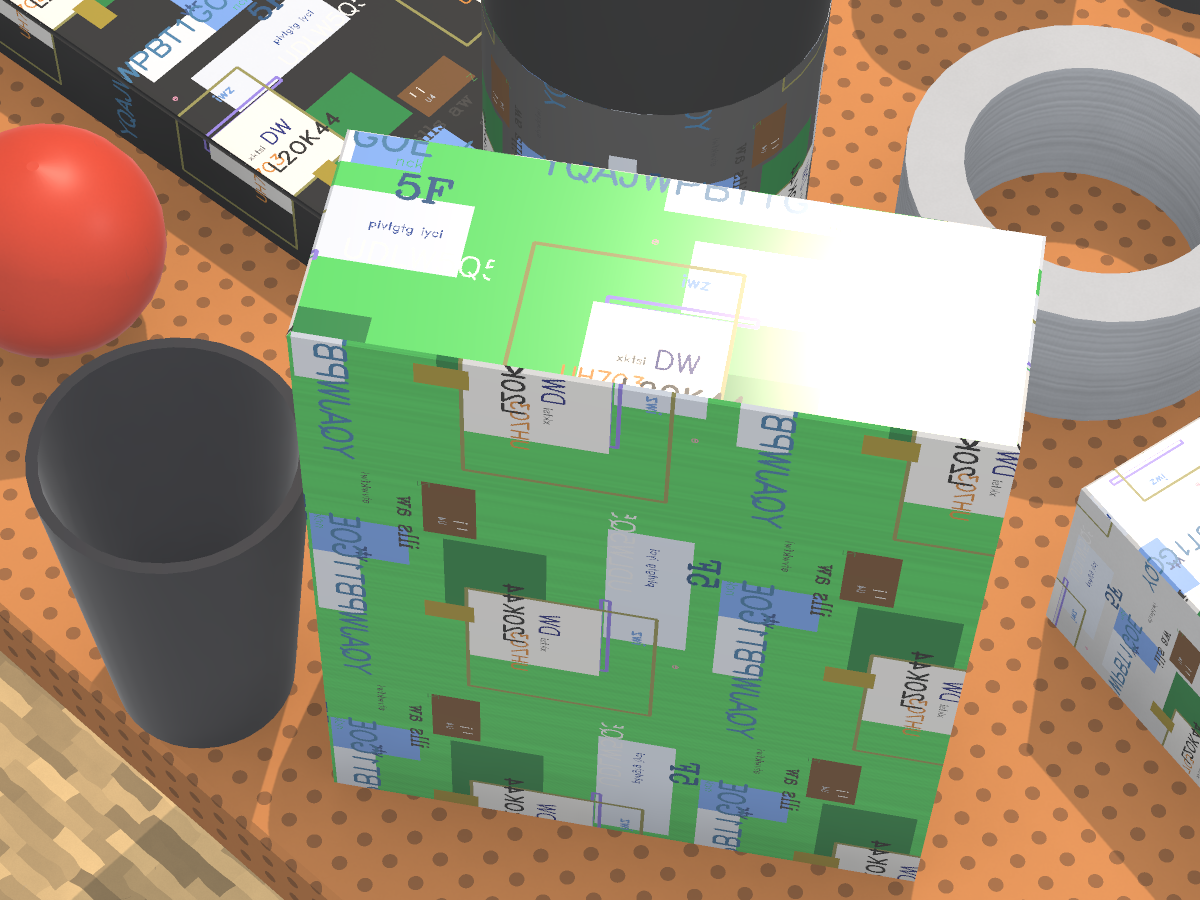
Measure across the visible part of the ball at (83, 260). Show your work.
True size ≈ 6.3 cm
Edge pixels: (83, 129), (83, 352)
Size in the image = 352 - 129 = 223 px
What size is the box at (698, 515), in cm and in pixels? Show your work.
True size ≈ 15.5 cm
Edge pixels: (299, 454), (992, 560)
Size in the image = sqrt((992 - 299)^2 + (560 - 454)^2) = 701 px
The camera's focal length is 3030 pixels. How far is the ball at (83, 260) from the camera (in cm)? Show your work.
Distance = focal length * true size / size in the image = 3030 * 6.3 / 223 = 85.6 cm
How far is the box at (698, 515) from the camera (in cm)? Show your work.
Distance = focal length * true size / size in the image = 3030 * 15.5 / 701 = 67.0 cm
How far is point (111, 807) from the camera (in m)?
1.813
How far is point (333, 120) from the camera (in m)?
0.894
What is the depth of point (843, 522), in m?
0.658
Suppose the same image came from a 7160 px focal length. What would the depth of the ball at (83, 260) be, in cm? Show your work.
Distance = focal length * true size / size in the image = 7160 * 6.3 / 223 = 202.3 cm
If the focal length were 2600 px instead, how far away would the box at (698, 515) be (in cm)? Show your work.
Distance = focal length * true size / size in the image = 2600 * 15.5 / 701 = 57.5 cm
